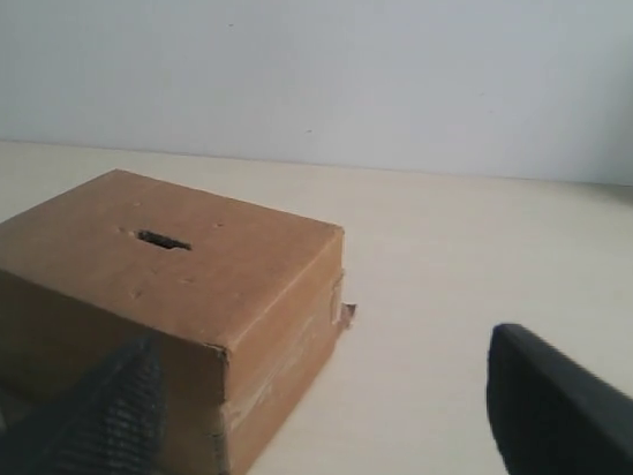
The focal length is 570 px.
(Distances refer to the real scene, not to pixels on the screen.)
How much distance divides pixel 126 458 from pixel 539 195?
61.7cm

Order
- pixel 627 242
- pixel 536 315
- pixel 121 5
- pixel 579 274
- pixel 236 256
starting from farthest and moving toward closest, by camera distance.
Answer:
pixel 121 5, pixel 627 242, pixel 579 274, pixel 536 315, pixel 236 256

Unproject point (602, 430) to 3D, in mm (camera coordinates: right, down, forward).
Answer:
(38, 26, 78)

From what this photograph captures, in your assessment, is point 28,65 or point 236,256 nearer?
point 236,256

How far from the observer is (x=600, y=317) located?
45.4cm

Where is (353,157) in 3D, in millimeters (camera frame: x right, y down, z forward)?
(45, -98, 692)

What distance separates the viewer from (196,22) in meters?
0.634

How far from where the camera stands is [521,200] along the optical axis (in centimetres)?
63.0

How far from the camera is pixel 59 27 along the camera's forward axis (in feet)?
2.169

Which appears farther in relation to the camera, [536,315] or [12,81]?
[12,81]

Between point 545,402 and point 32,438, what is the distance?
77mm

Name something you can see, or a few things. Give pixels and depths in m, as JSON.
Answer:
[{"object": "box", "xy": [157, 304], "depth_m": 0.291}]

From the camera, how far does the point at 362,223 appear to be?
0.582 meters

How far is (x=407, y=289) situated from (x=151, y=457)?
0.387 meters

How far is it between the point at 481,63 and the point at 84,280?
0.477 m

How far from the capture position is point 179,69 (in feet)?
2.184

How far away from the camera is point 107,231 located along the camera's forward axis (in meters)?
0.355

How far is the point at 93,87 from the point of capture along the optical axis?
694 mm
